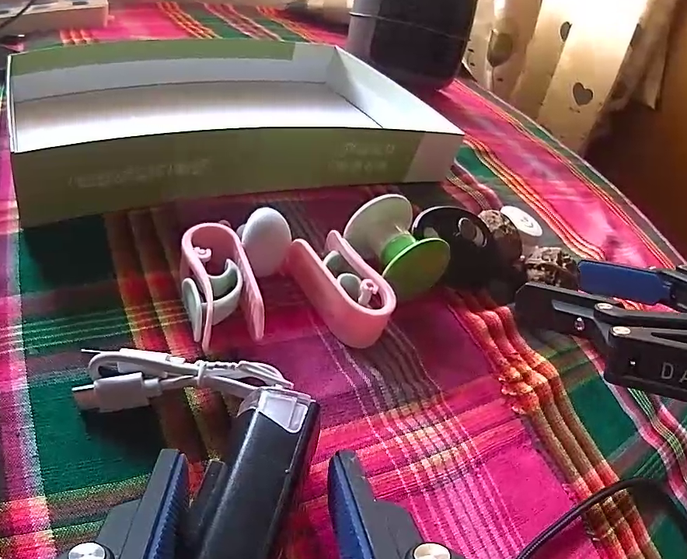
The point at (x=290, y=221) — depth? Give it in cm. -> About 21.6 centimetres.
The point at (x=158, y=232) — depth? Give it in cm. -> About 18.5 centimetres.
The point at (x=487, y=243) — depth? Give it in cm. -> About 22.2 centimetres.
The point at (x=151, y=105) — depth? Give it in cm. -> About 26.7 centimetres.
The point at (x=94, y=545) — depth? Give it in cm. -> About 6.6 centimetres.
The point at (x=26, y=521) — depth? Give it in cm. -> About 9.0 centimetres.
